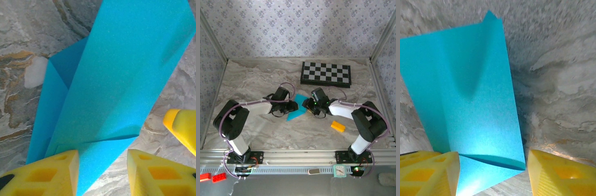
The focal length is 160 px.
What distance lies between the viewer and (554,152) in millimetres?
103

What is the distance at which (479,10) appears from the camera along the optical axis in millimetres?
111

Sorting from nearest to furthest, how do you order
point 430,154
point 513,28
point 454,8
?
point 513,28 → point 454,8 → point 430,154

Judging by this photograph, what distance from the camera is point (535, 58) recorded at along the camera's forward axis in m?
0.096

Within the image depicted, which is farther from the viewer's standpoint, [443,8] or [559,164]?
[443,8]

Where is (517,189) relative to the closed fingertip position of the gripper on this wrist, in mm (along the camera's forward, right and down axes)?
(38, 19, 40)

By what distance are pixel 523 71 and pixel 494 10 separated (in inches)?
1.75

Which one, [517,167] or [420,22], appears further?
[420,22]

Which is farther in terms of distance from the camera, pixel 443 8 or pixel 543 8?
pixel 443 8

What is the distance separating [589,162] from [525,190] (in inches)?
2.33

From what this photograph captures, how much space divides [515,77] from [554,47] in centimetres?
3.1

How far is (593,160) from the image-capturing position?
0.296 ft

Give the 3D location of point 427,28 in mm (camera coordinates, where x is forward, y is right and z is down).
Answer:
(152, -69, -68)

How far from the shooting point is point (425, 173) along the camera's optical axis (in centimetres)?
7.0

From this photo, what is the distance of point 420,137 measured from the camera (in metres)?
0.224

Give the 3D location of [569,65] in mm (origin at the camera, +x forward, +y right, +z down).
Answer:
(86, 38, -17)

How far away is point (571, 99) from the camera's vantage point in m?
0.089

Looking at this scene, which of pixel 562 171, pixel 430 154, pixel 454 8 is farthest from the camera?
pixel 430 154

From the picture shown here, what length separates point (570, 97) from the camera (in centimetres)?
8.9

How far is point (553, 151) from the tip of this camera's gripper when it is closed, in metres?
0.039

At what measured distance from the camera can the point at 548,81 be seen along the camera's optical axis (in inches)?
3.73

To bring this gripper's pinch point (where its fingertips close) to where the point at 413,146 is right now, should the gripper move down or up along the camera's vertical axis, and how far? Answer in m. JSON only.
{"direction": "down", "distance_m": 0.042}

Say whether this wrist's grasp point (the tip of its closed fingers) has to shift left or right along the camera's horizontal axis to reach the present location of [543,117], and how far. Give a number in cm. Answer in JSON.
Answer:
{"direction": "right", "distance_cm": 3.1}

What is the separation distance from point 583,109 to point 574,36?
0.038 meters

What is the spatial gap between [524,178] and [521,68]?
8.5 cm

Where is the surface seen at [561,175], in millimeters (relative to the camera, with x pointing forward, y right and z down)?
(73, 29, 35)
